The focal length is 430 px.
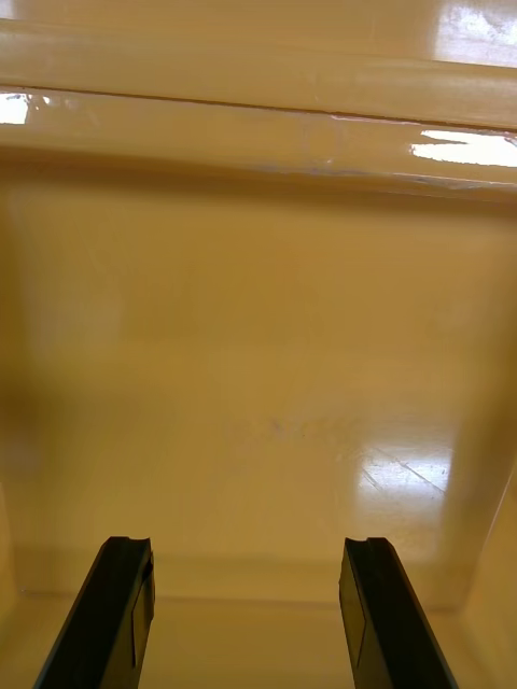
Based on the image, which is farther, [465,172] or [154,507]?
[154,507]

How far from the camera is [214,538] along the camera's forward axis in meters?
0.263

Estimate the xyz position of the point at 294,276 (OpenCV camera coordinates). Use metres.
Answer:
(0.022, -0.033, 0.205)

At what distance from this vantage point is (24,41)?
13.5 centimetres

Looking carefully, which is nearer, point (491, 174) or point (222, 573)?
point (491, 174)

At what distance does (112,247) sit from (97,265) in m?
0.012

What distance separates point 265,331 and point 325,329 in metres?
0.030

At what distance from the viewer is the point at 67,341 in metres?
0.214

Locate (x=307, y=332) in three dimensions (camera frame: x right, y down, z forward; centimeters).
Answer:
(2.9, -0.6, 21.5)

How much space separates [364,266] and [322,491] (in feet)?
0.440

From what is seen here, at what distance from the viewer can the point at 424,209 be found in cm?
19.5

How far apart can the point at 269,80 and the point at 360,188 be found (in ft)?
0.194

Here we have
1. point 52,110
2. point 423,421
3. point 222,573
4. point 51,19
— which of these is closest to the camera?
point 52,110

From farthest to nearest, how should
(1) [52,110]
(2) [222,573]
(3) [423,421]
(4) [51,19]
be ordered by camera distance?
(2) [222,573], (3) [423,421], (4) [51,19], (1) [52,110]

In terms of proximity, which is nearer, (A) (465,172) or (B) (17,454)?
(A) (465,172)

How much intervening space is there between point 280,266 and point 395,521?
0.578 ft

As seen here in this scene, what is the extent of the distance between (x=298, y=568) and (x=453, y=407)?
0.143 metres

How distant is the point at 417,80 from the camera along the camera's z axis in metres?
0.144

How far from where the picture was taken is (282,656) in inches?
10.35

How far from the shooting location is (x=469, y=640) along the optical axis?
0.923 ft

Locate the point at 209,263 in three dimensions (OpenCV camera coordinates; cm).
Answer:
(-1.9, -3.8, 20.1)

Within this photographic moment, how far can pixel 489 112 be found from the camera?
0.149m

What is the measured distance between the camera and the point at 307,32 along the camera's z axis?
16.8 cm
